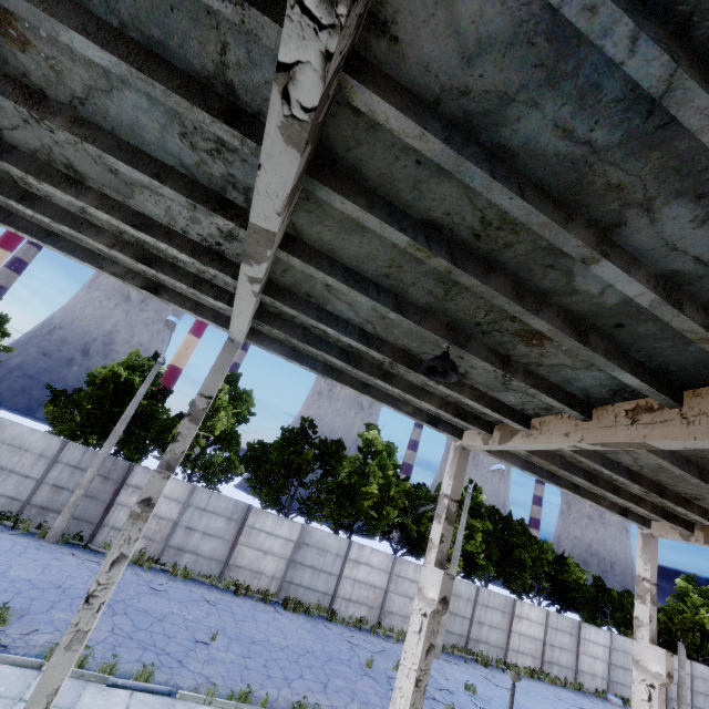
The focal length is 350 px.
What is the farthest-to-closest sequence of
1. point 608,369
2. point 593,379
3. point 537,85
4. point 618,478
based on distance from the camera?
1. point 618,478
2. point 593,379
3. point 608,369
4. point 537,85

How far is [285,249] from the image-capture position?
4578 millimetres

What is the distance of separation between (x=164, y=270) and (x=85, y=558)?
14638 mm

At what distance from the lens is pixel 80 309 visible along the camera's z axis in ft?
250

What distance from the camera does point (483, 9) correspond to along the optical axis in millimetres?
2289

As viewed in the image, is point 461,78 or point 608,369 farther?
point 608,369

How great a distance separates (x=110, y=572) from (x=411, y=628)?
231 inches

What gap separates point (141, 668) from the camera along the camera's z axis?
9.16 meters

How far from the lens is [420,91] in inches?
110

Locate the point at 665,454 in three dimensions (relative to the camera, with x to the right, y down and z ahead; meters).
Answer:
(5.61, 1.81, 6.40)

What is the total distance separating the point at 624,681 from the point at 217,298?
3672 cm

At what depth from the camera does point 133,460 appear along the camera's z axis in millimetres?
19531

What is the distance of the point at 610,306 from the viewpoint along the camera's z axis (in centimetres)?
407

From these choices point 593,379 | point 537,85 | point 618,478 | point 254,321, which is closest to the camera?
point 537,85

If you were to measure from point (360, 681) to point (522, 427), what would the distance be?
1242cm

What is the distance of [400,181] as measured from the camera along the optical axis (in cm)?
352

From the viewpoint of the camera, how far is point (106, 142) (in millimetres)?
4066

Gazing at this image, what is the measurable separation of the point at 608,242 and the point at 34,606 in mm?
15612

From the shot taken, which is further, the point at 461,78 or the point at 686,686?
the point at 686,686

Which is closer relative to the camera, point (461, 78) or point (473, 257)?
point (461, 78)

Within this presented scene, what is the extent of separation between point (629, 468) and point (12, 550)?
64.5 feet

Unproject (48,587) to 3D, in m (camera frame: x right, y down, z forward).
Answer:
(-9.74, 7.42, 11.27)

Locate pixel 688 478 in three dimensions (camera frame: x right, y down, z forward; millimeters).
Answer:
(6275, 2321, 6660)
